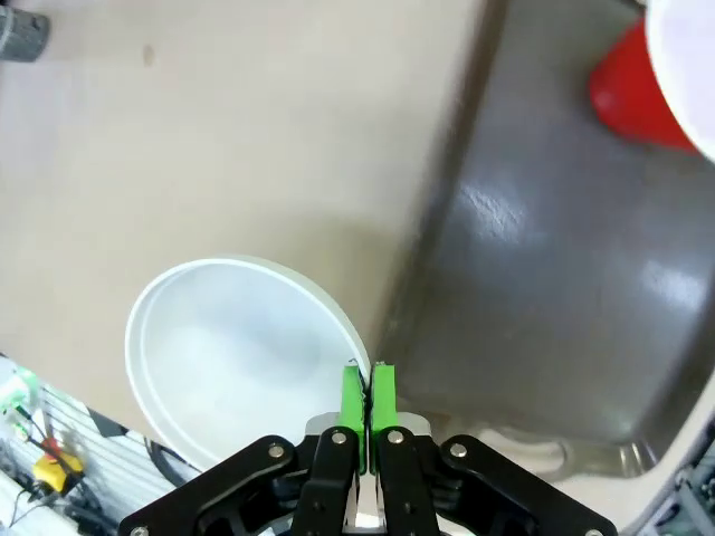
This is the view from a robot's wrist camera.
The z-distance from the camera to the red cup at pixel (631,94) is 0.158 metres.
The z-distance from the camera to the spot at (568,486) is 0.314 metres.
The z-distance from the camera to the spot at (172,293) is 0.166 metres.
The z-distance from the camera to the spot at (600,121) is 0.229 metres.
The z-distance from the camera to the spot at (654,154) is 0.229 metres.
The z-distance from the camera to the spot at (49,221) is 0.300 metres.
